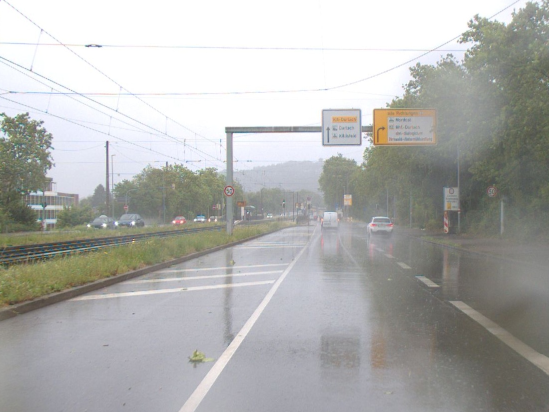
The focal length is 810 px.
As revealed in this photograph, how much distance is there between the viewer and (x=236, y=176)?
46.6m

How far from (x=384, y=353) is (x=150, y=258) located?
26251 millimetres

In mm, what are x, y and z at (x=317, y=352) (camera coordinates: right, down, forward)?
(2461, 7949, 45739)

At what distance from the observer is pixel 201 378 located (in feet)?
24.8

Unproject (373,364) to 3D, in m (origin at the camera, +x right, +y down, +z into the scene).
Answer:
(5.65, 8.61, 45.52)

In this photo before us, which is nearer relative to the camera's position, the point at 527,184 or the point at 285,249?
the point at 527,184

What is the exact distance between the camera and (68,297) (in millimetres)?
14436

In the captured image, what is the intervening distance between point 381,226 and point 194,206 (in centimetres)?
1605

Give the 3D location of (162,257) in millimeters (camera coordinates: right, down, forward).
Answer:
(-3090, 1367, 22745)

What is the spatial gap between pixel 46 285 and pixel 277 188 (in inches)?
1256

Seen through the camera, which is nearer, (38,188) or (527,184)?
(527,184)

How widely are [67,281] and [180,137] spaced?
31.4 metres

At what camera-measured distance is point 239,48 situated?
45320 mm

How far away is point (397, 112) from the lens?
45.5 meters

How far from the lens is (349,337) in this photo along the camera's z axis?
150ft

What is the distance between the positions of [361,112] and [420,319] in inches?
464

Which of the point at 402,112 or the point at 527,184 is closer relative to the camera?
the point at 527,184

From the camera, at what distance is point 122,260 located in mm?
18353

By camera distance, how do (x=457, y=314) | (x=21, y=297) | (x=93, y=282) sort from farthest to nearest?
(x=457, y=314) → (x=93, y=282) → (x=21, y=297)

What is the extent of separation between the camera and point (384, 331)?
4560 cm

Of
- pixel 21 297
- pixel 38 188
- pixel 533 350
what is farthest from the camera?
pixel 38 188

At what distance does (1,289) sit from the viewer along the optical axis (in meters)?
12.0

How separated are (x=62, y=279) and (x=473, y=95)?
30.8 m
